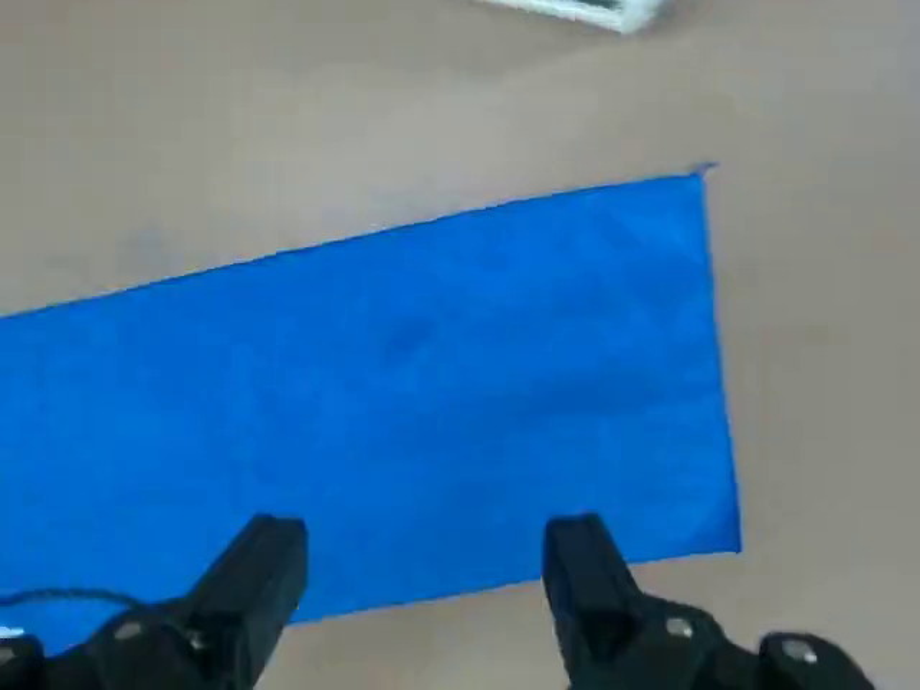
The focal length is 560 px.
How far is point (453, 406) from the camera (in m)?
0.493
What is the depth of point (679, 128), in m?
0.450
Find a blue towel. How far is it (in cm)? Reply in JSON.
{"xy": [426, 388], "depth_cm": 49.1}
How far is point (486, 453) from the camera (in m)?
0.502
